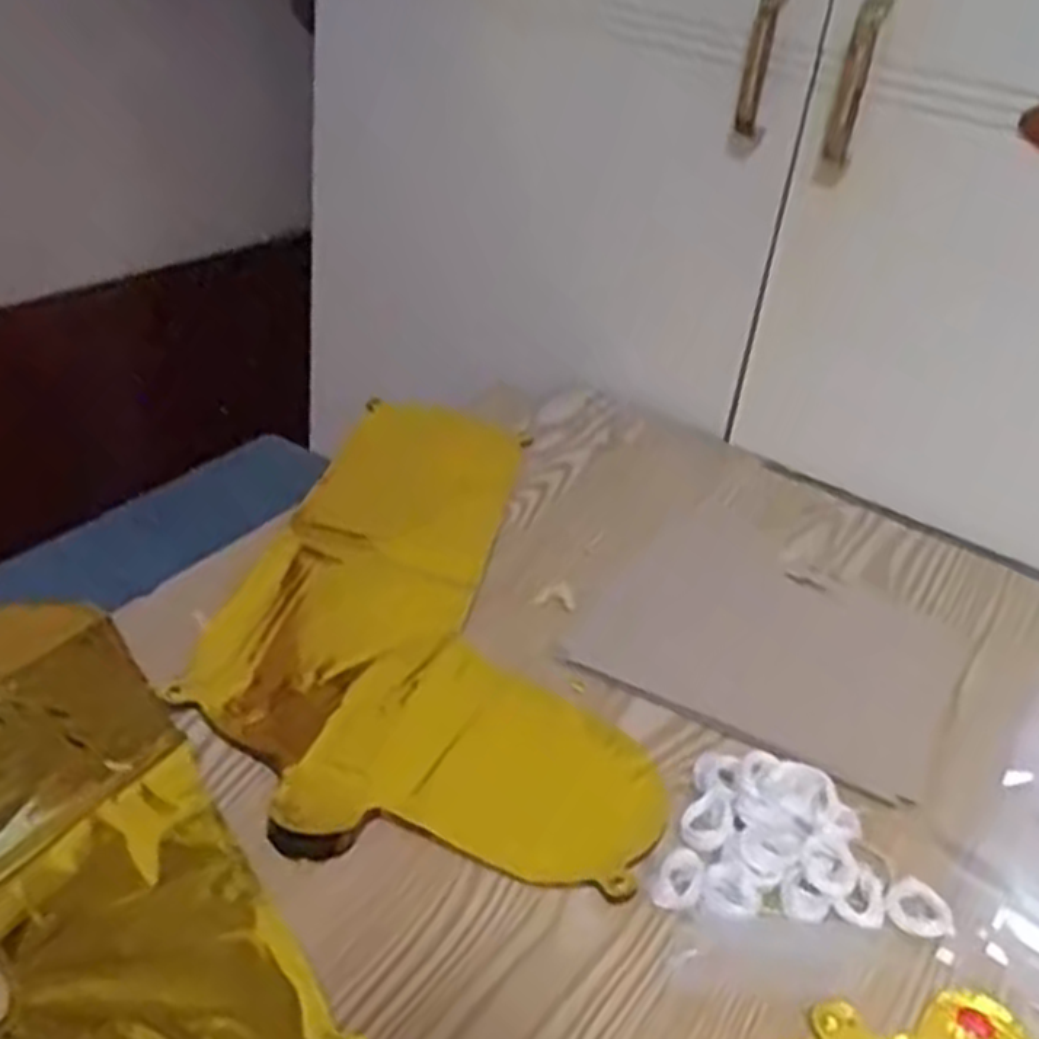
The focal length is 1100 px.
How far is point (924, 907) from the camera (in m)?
0.472
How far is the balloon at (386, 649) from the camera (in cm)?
62.8
